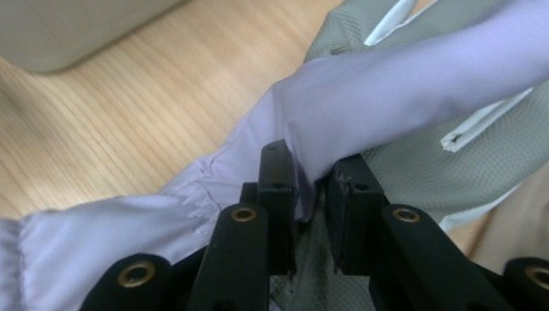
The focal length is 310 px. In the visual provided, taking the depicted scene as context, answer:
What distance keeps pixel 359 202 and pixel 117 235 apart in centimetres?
13.2

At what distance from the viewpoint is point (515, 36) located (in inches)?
2.93

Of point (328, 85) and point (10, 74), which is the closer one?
point (328, 85)

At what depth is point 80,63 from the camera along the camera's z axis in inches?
7.85

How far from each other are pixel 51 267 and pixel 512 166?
8.52 inches

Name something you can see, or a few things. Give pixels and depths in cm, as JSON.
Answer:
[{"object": "glove", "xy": [416, 74], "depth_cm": 8.5}]

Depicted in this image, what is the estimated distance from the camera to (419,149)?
13.9 cm

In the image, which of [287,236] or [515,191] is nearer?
[287,236]

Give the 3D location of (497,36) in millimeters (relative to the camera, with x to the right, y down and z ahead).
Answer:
(56, -30, 77)

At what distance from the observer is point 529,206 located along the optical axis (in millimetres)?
183

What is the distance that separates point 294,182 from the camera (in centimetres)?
9.0

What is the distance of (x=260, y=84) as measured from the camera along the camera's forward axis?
0.204 metres

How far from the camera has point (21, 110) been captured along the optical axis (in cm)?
18.4

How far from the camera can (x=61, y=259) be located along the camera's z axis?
14.5 centimetres

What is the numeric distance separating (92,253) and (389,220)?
0.142 m

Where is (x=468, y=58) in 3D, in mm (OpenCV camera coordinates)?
(51, -25, 80)

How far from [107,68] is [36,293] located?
13.4cm

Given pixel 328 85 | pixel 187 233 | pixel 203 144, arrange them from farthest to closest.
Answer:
pixel 203 144 → pixel 187 233 → pixel 328 85
